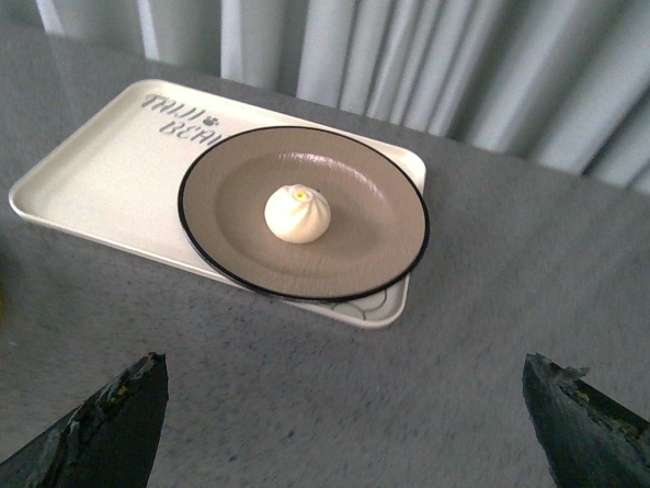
Give me the side offset to the tray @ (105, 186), measured from the fingertips. Answer: left by 20.4cm
fingertips—the beige plate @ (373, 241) distance? Answer: 30.2cm
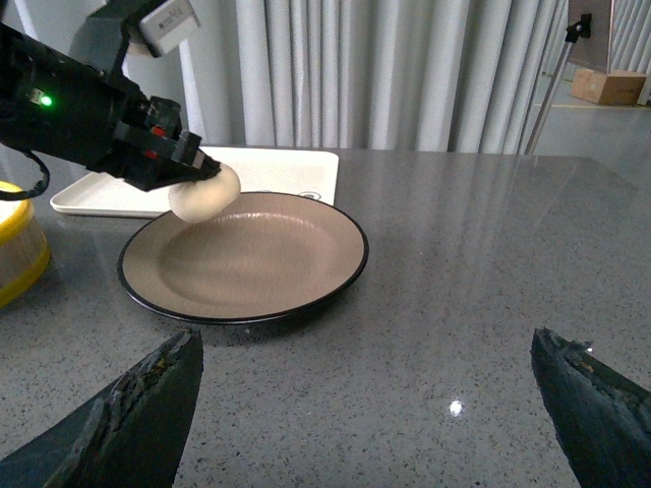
Give me the side offset to the yellow-rimmed wooden steamer basket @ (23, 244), measured from the fingertips. Answer: left by 29.4cm
fingertips—the beige plate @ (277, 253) distance? Answer: 30.6cm
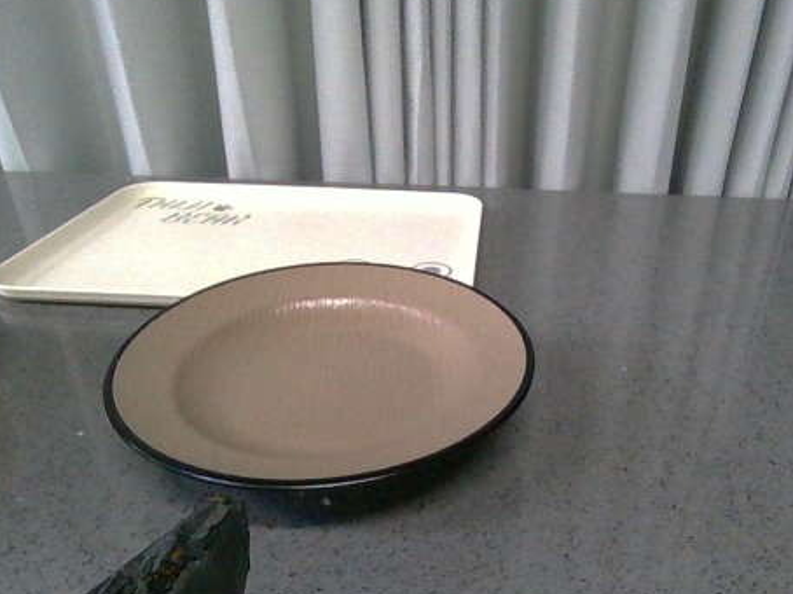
Give me the side offset to the plate @ (313, 376), measured from the fingertips. Answer: left by 9.2cm
